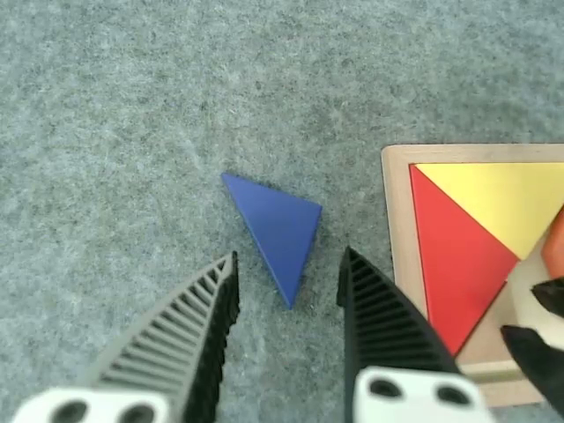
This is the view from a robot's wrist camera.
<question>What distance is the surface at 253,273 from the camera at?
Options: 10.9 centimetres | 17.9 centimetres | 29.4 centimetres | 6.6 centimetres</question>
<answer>17.9 centimetres</answer>
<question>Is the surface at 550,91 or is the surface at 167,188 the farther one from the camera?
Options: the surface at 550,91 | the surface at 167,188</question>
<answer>the surface at 550,91</answer>
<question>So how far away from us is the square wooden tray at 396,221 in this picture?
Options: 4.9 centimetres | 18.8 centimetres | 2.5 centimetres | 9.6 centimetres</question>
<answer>18.8 centimetres</answer>
